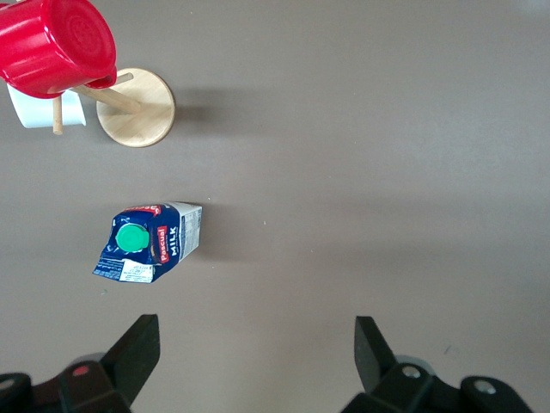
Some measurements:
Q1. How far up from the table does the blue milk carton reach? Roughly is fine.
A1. 201 mm

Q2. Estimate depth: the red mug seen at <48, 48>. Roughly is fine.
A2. 250 mm

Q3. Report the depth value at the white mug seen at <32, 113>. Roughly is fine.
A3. 392 mm

